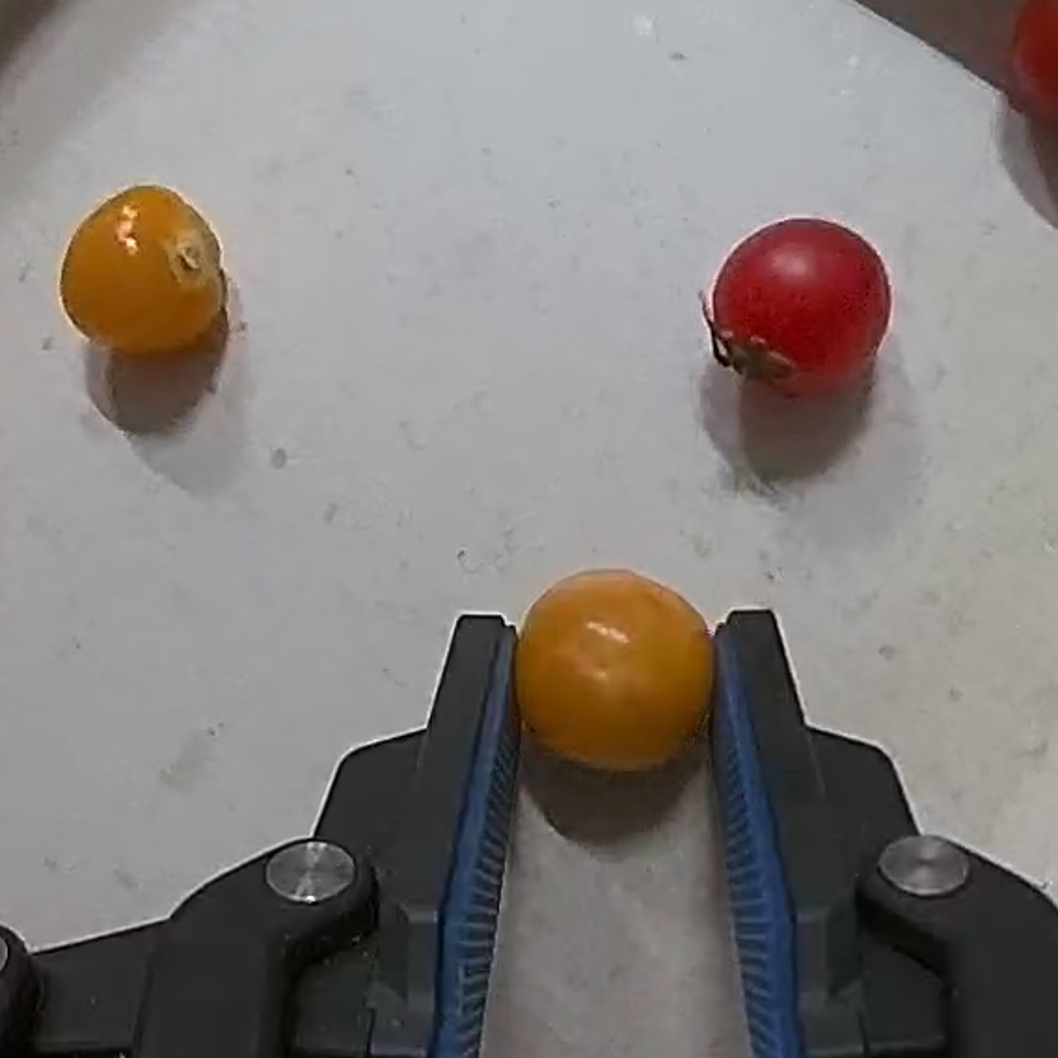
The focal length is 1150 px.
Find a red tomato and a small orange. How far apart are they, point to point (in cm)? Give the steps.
Red tomato: at (805, 298), depth: about 12.4 cm
Small orange: at (144, 257), depth: about 13.4 cm
Difference across the image: about 7.9 cm
Depth difference = 13.4 - 12.4 = 1.0 cm
Straight-line distance = sqrt(difference across the image^2 + depth difference^2) = sqrt(7.9^2 + 1.0^2) = 8.0 cm
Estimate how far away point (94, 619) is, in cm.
14.0
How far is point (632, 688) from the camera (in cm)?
11.3
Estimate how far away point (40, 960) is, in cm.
6.7
